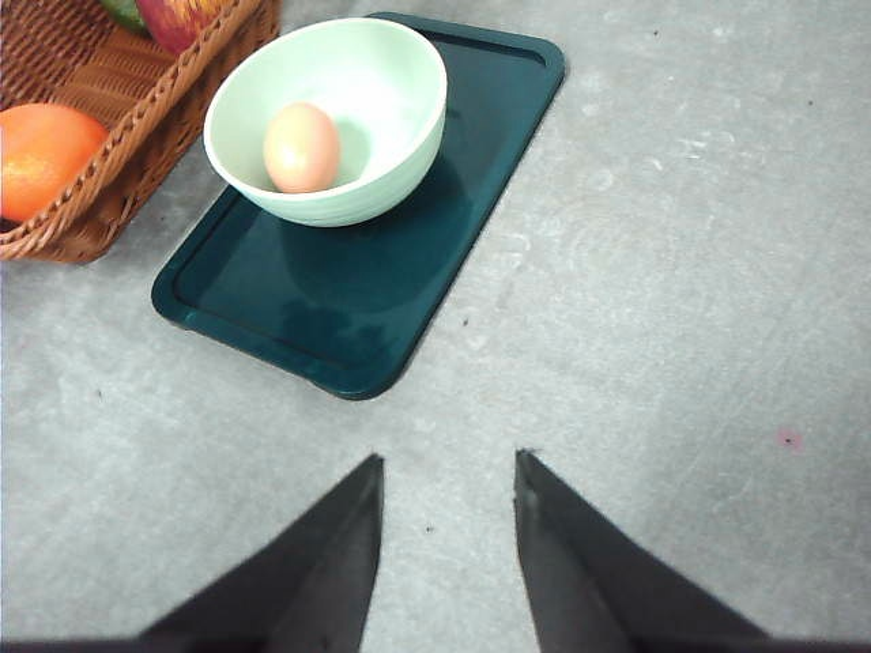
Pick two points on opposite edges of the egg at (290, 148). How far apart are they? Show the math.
Actual size ≈ 4.3 cm
Edge pixels: (263, 148), (340, 148)
Apparent size = 340 − 263 = 77 px
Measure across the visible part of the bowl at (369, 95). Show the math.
Actual size ≈ 12.7 cm
Edge pixels: (204, 122), (444, 122)
Apparent size = 444 − 204 = 240 px
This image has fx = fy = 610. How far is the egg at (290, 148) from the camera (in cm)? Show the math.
Depth = focal length × actual size ÷ apparent size = 610 × 4.3 ÷ 77 = 34.1 cm
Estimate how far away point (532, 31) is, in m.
0.422
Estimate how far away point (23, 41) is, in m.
0.448
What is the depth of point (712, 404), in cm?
28.4
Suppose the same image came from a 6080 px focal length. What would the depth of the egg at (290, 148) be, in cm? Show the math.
Depth = focal length × actual size ÷ apparent size = 6080 × 4.3 ÷ 77 = 339.5 cm
